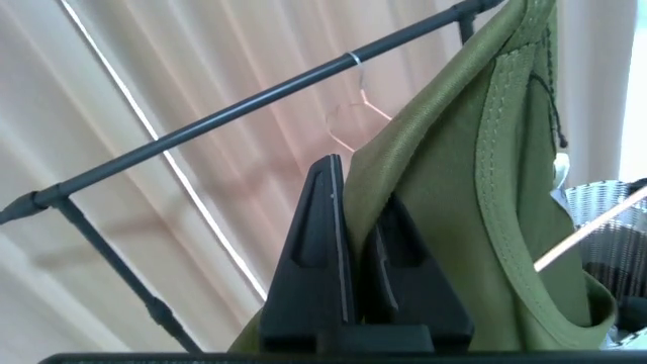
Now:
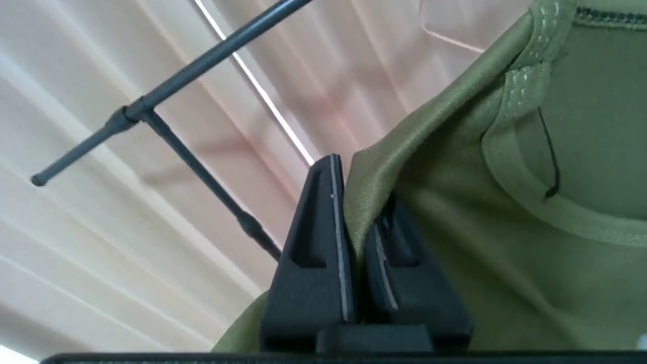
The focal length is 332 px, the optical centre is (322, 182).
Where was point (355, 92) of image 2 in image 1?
[269, 180]
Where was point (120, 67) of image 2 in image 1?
[27, 145]
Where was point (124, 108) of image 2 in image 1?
[34, 193]
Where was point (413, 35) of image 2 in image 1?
[321, 136]
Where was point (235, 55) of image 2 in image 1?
hidden
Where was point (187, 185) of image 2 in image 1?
[87, 265]
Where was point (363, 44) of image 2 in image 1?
[278, 141]
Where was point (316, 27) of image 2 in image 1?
[237, 124]
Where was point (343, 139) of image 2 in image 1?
[257, 220]
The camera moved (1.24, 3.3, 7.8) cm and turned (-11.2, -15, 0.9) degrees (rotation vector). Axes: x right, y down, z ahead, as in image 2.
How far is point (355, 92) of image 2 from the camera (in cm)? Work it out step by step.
Same point in image 1: (269, 180)
Lens distortion: small
With the camera's turn undone = (269, 180) rotated by (11.2, 15, -0.9) degrees = (356, 114)
Disparity in y = 114 - 92 = 22 px
Pixels from centre = 114 - 182 = -68 px
Depth = (focal length * move down - pixels from centre * move ahead) / disparity = (332 * 3.3 - (-68) * 7.8) / 22 = (1095.6 - (-530.4)) / 22 = 1626 / 22 = 73.9 cm
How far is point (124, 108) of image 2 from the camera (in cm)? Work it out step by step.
Same point in image 1: (34, 193)
Lens distortion: small
With the camera's turn undone = (34, 193) rotated by (11.2, 15, -0.9) degrees = (158, 134)
Disparity in x = 158 - 124 = 34 px
Pixels from centre = 158 - 322 = -164 px
Depth = (focal length * move right - pixels from centre * move ahead) / disparity = (332 * 1.24 - (-164) * 7.8) / 34 = (411.68 - (-1279.2)) / 34 = 1690.88 / 34 = 49.7 cm
